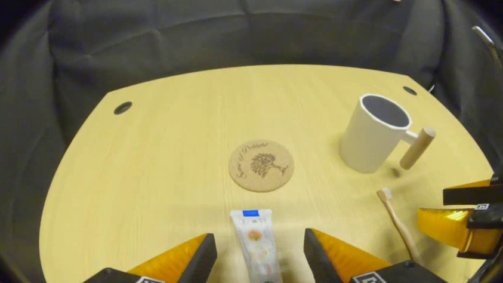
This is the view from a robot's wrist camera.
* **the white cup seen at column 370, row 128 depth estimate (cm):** 21.3
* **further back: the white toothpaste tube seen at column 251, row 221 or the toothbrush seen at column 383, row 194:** toothbrush
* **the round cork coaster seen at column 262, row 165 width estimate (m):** 0.099
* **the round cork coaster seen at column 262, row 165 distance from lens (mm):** 287
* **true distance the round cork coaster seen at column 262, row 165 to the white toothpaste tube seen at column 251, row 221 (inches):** 4.2
